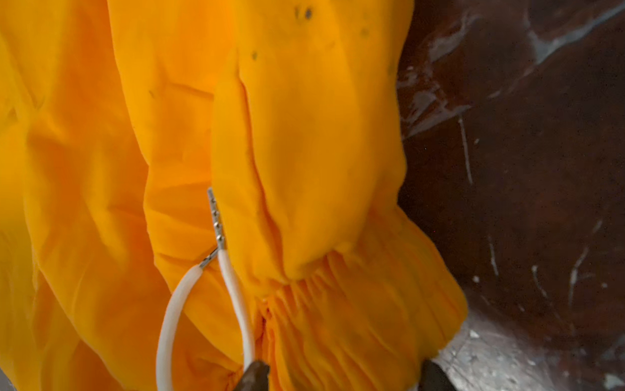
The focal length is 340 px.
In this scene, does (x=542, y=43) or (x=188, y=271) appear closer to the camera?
(x=542, y=43)

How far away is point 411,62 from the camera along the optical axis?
0.114 m

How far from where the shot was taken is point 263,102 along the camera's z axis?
0.297 feet

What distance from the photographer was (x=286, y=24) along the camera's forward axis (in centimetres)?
8.7

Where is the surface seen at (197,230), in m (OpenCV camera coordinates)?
(-0.049, 0.014, 0.153)

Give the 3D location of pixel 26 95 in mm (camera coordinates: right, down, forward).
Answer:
(-163, -54, 207)

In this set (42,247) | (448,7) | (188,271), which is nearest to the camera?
(448,7)

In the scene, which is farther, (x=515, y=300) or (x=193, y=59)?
(x=193, y=59)

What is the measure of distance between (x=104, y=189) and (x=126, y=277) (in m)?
0.044

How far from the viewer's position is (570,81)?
0.290ft

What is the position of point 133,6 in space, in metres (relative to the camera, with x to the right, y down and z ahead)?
(-0.078, -0.078, 0.154)

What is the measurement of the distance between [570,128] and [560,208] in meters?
0.021

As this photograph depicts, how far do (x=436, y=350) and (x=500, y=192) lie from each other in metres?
0.049

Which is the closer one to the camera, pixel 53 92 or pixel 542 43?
pixel 542 43

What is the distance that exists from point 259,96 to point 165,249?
0.311ft

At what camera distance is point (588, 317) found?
3.62 inches

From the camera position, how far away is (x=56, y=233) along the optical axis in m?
0.186

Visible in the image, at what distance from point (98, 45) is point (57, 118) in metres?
0.043

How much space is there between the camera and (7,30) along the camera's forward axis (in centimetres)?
20.8

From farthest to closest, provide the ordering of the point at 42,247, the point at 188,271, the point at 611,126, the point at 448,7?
the point at 42,247, the point at 188,271, the point at 448,7, the point at 611,126

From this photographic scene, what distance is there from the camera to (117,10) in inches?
6.15

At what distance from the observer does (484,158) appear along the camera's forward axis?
104 mm

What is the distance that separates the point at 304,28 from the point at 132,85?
0.104m
